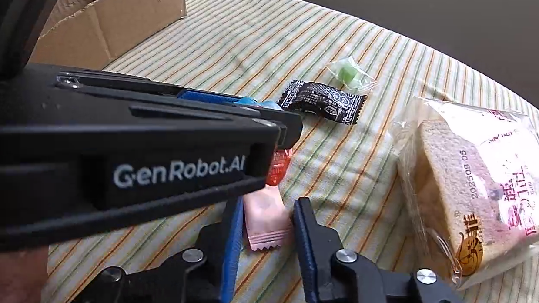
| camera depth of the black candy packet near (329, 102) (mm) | 156 |
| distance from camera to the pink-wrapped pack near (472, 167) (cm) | 9 |
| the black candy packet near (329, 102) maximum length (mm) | 50 |
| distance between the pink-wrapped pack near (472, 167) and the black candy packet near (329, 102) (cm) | 9 |
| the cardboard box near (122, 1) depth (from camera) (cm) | 17 |
